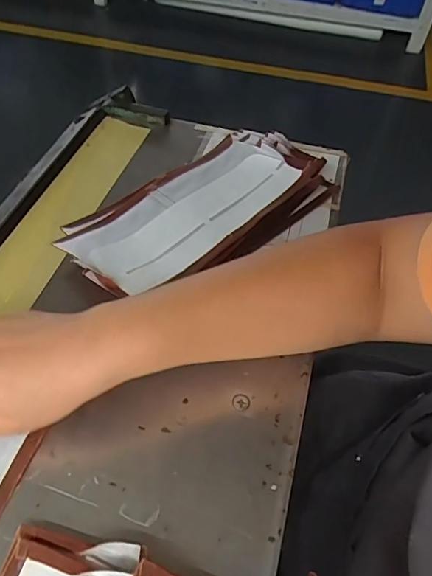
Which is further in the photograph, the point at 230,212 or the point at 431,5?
the point at 431,5

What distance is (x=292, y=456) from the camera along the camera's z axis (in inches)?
12.15

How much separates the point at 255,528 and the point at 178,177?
0.979 feet

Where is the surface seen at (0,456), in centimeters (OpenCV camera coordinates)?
(-13.8, 10.8, 29.4)

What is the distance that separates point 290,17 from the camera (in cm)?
237.0

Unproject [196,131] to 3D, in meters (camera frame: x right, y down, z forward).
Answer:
(-0.022, -0.178, 0.519)

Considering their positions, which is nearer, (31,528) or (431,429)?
(31,528)

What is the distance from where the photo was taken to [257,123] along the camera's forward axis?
8.962ft

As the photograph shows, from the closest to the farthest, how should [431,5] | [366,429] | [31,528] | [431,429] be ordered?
[31,528]
[431,429]
[366,429]
[431,5]

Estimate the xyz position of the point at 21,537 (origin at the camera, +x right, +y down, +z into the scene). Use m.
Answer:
(-0.111, 0.142, 0.264)

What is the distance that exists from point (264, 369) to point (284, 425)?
1.71 inches

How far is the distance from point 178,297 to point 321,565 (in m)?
0.24

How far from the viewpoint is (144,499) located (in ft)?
0.94

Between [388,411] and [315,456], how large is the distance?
89mm

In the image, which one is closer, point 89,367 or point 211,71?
point 89,367

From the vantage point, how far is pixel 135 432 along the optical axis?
1.027 feet

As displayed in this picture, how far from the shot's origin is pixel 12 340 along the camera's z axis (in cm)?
27.5

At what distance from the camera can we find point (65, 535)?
26.9 centimetres

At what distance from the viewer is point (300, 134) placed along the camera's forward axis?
2.79 meters

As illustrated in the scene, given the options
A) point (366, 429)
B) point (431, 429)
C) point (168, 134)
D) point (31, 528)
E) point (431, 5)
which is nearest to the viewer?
point (31, 528)

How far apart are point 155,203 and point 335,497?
29.7cm

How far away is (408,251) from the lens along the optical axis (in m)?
0.30

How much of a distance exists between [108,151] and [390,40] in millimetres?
2265
